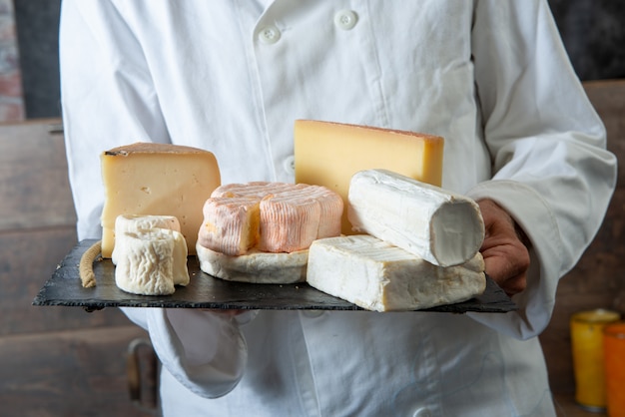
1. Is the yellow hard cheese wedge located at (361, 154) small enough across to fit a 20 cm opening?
yes
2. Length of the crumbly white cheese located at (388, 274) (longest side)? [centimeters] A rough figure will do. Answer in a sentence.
The length of the crumbly white cheese located at (388, 274) is about 13 cm.
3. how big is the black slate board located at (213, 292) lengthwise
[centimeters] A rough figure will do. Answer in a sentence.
Tip to tip, the black slate board located at (213, 292) measures about 36 cm.
